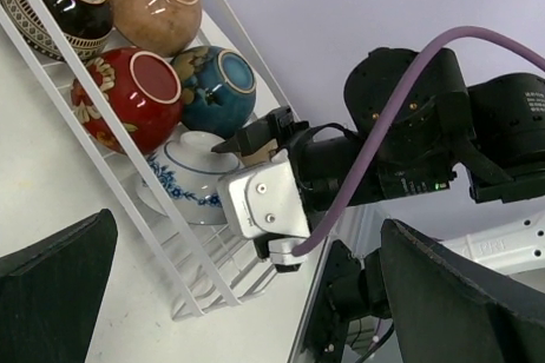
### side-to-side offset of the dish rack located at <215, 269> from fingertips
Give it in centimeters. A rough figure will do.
It's 4 centimeters to the left.

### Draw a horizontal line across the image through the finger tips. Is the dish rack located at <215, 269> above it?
No.

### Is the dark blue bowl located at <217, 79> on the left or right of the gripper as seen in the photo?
I'm going with left.

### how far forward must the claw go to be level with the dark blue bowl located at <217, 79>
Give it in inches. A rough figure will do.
Around 13 inches forward.

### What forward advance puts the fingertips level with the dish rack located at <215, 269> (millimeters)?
That'd be 117 millimeters.

